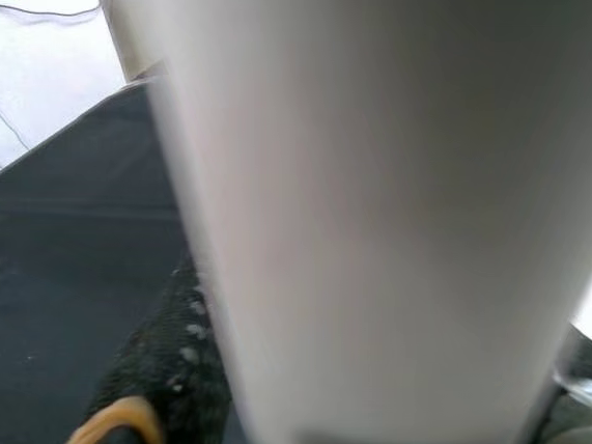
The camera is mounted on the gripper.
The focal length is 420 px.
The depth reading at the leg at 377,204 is 5.7 centimetres.
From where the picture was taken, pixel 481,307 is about 6.3 centimetres away.
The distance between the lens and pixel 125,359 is 6.2 centimetres.
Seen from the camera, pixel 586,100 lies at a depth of 5.0 centimetres.
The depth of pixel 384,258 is 6.0 centimetres.
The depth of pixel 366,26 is 4.7 centimetres.
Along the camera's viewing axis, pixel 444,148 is 5.2 centimetres out.
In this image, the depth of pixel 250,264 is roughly 6.7 centimetres.
